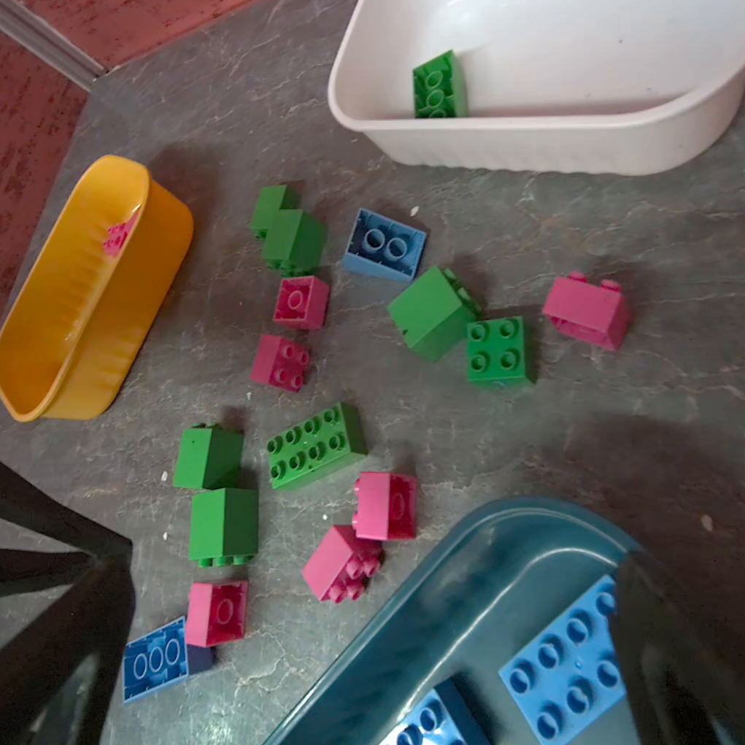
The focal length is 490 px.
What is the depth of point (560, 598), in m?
0.226
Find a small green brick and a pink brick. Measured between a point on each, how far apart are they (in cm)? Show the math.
Small green brick: at (322, 444), depth ≈ 30.8 cm
Pink brick: at (341, 565), depth ≈ 26.1 cm
Difference across the image ≈ 5.0 cm
Depth difference = 30.8 − 26.1 = 4.7 cm
Total distance = √(difference across the image² + depth difference²) = √(5.0² + 4.7²) = 6.9 cm
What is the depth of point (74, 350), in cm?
42.2
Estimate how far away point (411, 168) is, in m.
0.364
